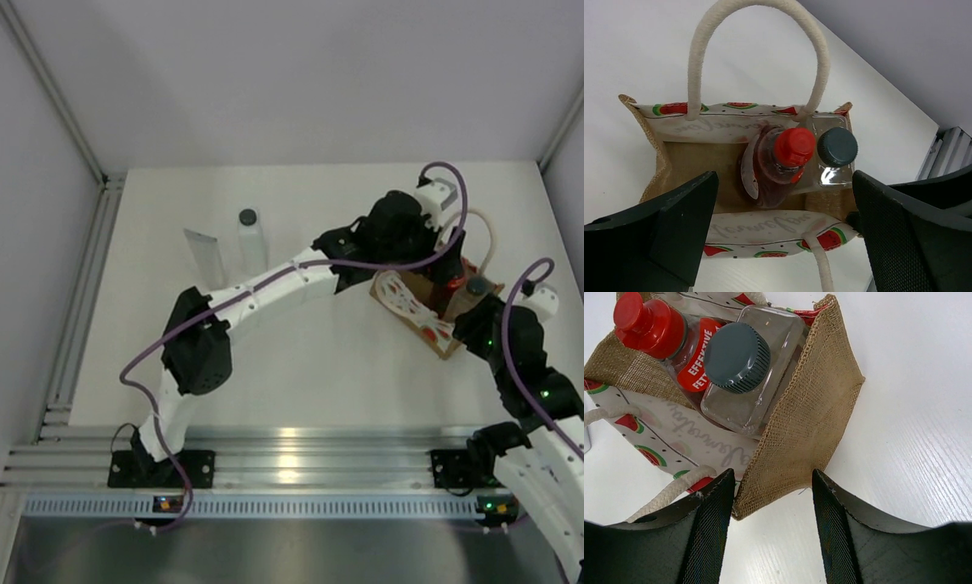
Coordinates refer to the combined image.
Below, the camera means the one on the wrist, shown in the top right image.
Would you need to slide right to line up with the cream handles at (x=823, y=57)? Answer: Yes
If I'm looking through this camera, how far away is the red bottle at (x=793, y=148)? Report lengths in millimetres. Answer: 170 mm
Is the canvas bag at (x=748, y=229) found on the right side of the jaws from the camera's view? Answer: No
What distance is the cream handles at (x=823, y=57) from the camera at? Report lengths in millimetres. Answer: 178 mm
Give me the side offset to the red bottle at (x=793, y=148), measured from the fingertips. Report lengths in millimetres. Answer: Right: 8 mm
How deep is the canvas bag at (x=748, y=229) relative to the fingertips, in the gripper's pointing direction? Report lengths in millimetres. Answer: 17 mm
